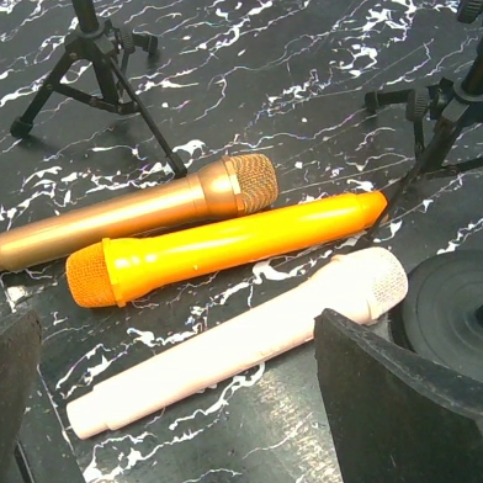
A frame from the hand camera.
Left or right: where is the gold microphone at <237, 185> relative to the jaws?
right
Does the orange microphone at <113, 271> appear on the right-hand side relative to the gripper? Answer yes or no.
no
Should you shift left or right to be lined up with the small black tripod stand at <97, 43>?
left
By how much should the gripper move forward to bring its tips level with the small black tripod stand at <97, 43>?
27.0 cm
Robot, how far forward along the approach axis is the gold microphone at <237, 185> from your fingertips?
18.3 cm
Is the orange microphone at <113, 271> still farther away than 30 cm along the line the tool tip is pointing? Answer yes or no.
no
